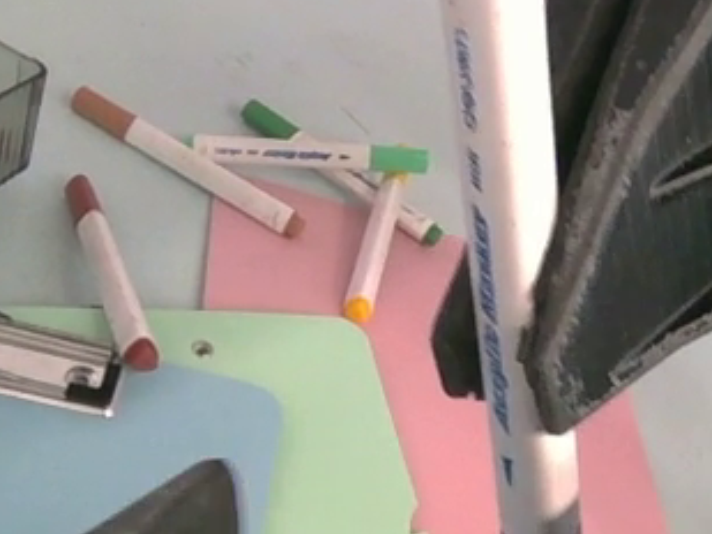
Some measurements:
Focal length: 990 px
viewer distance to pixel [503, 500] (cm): 14.4
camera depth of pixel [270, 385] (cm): 40.3
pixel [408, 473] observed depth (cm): 40.3
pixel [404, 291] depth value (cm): 49.0
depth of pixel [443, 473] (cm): 41.0
